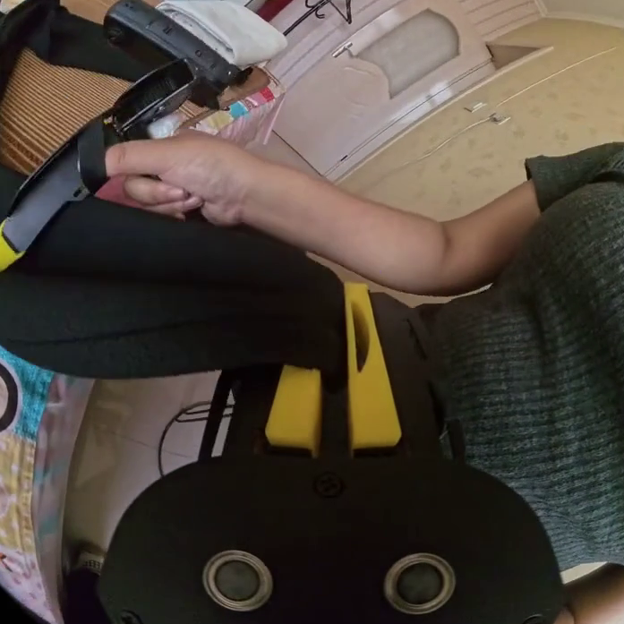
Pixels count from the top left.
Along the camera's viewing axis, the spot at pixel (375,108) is 72.6 inches out.
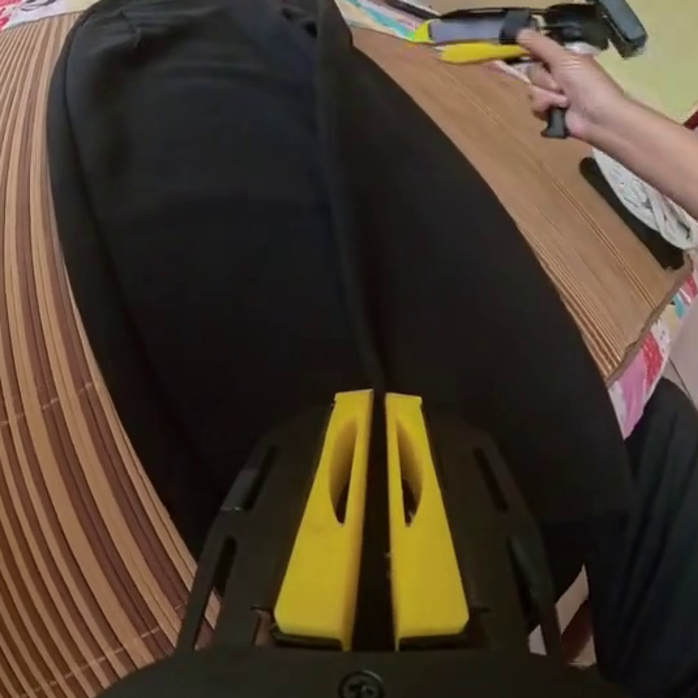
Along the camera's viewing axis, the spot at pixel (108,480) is 5.0 inches out.
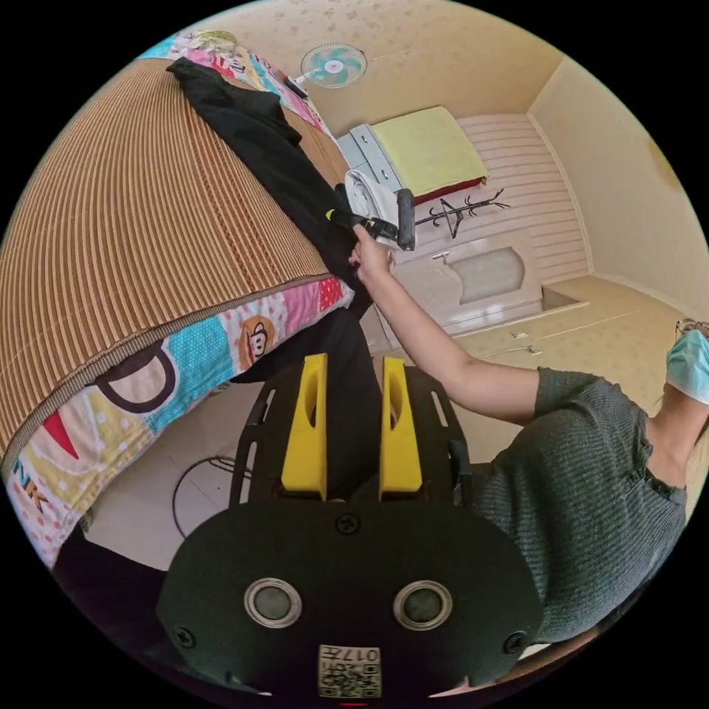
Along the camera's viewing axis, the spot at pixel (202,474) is 24.0 inches out.
